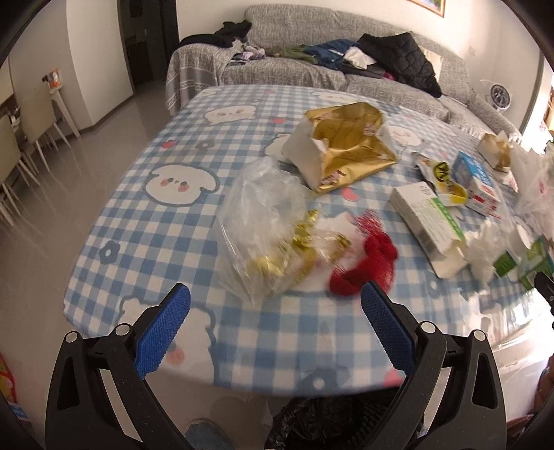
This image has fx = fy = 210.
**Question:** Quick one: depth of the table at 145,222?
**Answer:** 20.4 cm

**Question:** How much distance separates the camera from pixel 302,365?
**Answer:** 13.1 cm

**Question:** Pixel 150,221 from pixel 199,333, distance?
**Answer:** 13.4 cm

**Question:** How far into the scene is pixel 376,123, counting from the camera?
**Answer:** 25.2 cm

